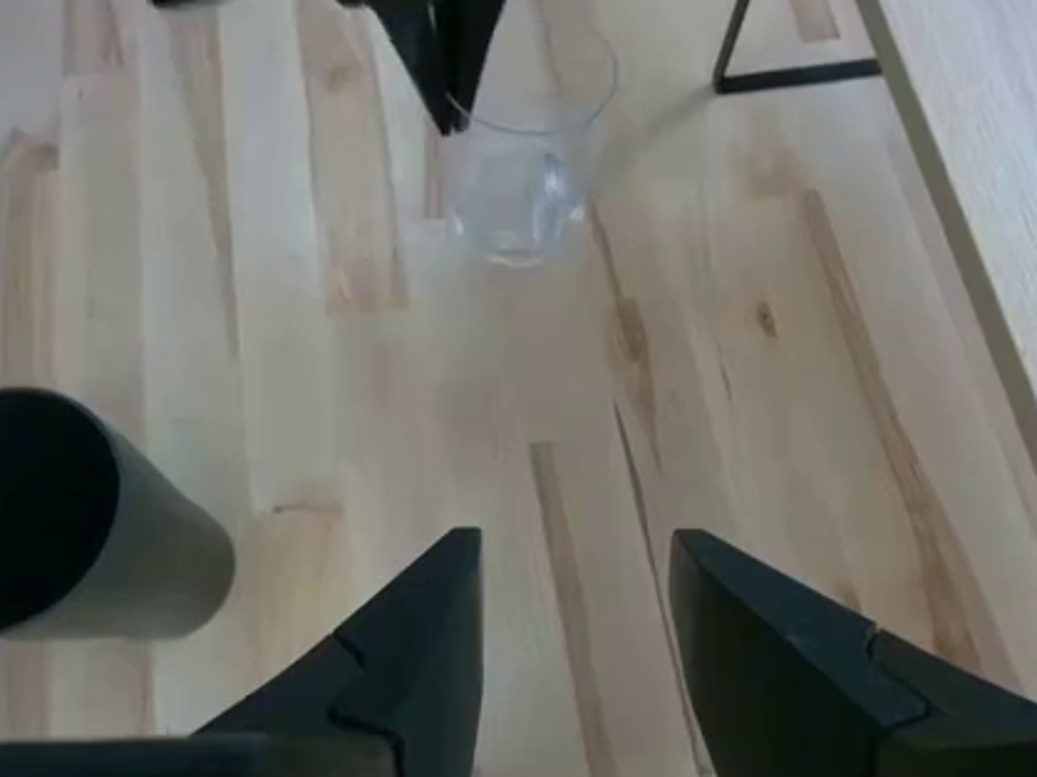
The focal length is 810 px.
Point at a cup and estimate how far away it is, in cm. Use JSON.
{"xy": [35, 539], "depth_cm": 30.0}
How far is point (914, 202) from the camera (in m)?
0.424
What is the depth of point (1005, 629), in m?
0.354
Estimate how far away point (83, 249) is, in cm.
41.9
